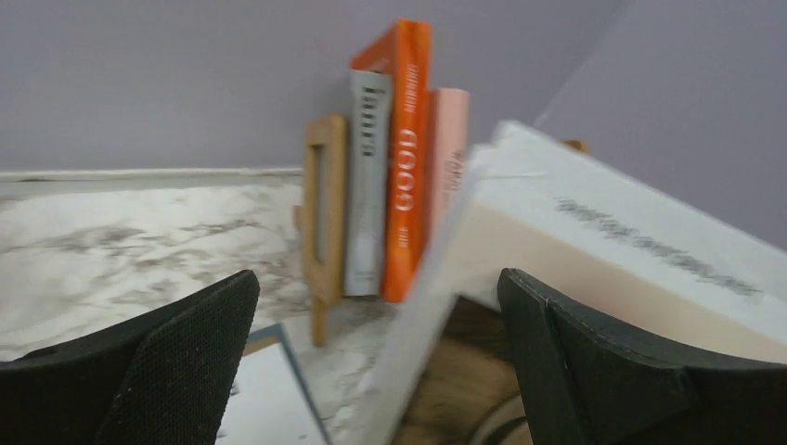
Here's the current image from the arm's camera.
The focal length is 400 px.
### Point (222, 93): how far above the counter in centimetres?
13.7 cm.

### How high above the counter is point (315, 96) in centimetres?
14.0 cm.

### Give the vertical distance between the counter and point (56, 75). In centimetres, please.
14.7 cm.

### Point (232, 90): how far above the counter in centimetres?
14.2 cm.

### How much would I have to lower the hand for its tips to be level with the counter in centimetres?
36.9 cm.

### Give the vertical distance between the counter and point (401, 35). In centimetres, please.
32.6 cm.

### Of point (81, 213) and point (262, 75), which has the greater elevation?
Point (262, 75).

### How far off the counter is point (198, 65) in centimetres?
17.4 cm.

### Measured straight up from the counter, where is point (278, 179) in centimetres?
0.0 cm.

